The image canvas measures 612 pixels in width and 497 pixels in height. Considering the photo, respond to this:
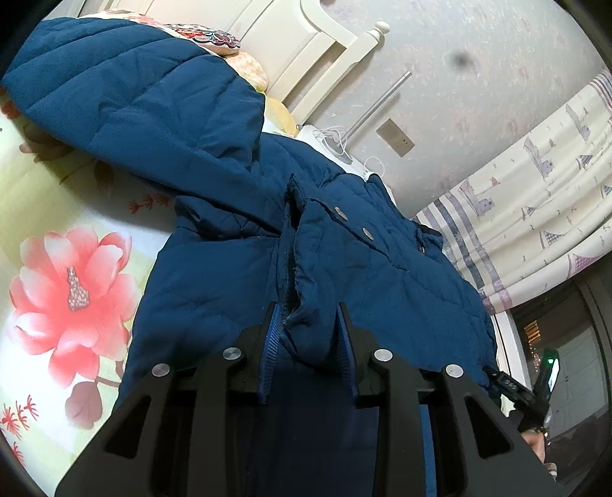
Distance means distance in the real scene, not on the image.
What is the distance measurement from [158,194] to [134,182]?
2.0 cm

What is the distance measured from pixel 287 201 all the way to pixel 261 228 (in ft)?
0.134

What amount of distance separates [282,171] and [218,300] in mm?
137

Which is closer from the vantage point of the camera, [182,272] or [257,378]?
[257,378]

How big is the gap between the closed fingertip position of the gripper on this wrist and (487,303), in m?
0.646

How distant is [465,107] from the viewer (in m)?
0.731

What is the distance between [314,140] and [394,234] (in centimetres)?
67.1

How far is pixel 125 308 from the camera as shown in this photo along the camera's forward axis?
8.5cm

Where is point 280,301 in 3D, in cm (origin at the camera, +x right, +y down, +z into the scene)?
(-1.4, 2.5, 12.3)

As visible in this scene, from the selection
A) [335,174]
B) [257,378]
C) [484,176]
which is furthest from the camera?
[484,176]

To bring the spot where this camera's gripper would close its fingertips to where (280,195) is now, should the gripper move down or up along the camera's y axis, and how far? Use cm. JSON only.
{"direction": "up", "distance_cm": 7.7}

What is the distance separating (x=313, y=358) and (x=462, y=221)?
91.7 cm

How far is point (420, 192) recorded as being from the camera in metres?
1.075

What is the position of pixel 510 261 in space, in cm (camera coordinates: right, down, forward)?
(67.3, 2.5, 57.0)

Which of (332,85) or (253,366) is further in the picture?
(332,85)

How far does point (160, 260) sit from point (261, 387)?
0.074 m

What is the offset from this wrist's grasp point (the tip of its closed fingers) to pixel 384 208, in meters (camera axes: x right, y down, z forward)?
(0.106, -0.097, 0.179)

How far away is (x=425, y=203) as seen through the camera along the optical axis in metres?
1.109

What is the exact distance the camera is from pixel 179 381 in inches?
2.44

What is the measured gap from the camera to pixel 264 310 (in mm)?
114

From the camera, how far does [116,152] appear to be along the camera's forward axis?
0.075 meters

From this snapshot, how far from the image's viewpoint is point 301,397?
0.097 m

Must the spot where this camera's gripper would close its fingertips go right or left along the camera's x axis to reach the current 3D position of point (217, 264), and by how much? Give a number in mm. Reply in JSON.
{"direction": "left", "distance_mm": 43}

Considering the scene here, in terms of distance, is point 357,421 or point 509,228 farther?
point 509,228

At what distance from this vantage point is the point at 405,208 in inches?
45.01

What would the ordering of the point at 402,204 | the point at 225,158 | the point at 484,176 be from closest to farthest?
the point at 225,158, the point at 484,176, the point at 402,204

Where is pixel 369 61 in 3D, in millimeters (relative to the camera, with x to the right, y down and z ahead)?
(249, -774, 694)
